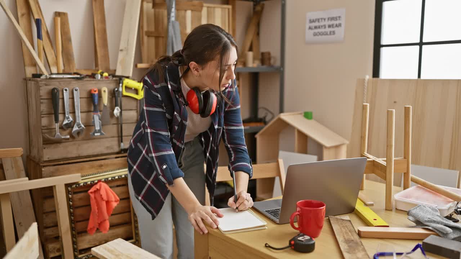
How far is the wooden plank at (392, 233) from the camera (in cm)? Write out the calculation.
Edges: (357, 231), (436, 234)
True size across the view ≈ 22.9 cm
Size in the image = √((436 - 357)² + (234 - 231)²) = 79 px
Focal length ≈ 410 px
Distance from the camera = focal length · true size / size in the image = 410 · 22.9 / 79 = 118.8 cm
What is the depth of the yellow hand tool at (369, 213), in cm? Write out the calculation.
Edges: (357, 198), (388, 226)
True size across the view ≈ 13.5 cm
Size in the image = √((388 - 357)² + (226 - 198)²) = 42 px
Distance from the camera = focal length · true size / size in the image = 410 · 13.5 / 42 = 131.8 cm
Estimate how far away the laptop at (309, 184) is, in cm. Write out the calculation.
Edges: (253, 202), (360, 185)
True size across the view ≈ 34.0 cm
Size in the image = √((360 - 253)² + (202 - 185)²) = 108 px
Distance from the camera = focal length · true size / size in the image = 410 · 34.0 / 108 = 129.1 cm
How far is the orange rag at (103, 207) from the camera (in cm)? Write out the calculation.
Edges: (104, 182), (103, 233)
True size across the view ≈ 30.4 cm
Size in the image = √((104 - 103)² + (233 - 182)²) = 51 px
Distance from the camera = focal length · true size / size in the image = 410 · 30.4 / 51 = 244.4 cm
